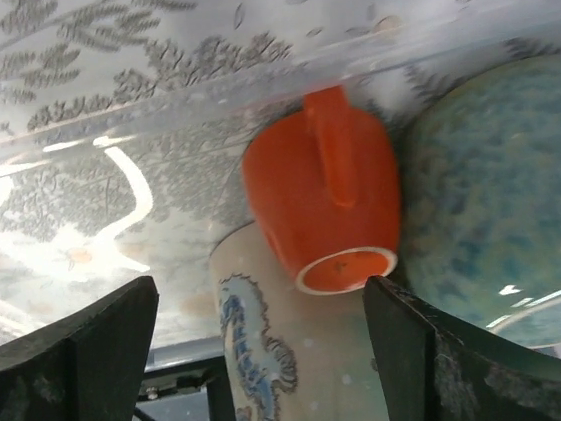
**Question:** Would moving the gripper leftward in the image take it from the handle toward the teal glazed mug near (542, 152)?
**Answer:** no

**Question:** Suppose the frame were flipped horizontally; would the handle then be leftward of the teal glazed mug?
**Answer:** no

